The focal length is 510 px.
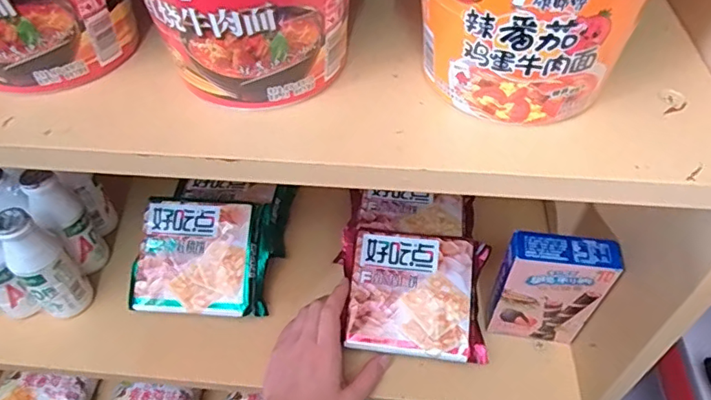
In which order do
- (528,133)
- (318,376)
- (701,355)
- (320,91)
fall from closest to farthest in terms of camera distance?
(528,133), (320,91), (318,376), (701,355)

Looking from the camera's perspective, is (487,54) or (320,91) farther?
(320,91)

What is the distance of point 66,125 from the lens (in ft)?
0.978

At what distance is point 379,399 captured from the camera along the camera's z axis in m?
0.506

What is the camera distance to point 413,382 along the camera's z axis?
0.517 meters

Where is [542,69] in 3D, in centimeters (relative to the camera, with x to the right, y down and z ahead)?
(9.3, -6.5, 25.4)

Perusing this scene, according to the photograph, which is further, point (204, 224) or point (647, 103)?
point (204, 224)

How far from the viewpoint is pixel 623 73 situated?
317mm

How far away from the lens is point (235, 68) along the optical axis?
0.906 ft

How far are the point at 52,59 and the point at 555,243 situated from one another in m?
0.393

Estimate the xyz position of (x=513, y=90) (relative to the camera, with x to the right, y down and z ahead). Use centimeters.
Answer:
(8.3, -5.7, 26.8)

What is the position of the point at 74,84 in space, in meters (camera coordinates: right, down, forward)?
(-0.177, -0.073, 0.323)

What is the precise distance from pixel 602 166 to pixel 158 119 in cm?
24.6

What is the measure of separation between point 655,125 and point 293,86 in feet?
0.675

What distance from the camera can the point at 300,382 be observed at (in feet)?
1.548

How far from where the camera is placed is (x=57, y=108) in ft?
1.016

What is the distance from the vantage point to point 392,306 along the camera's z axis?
1.697 ft

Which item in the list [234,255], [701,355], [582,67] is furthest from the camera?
[701,355]

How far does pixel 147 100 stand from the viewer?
0.310 m

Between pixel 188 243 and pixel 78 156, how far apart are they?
0.279 meters

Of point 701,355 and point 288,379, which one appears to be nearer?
point 288,379

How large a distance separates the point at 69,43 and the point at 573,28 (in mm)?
278

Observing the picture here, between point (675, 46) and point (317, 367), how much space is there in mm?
382
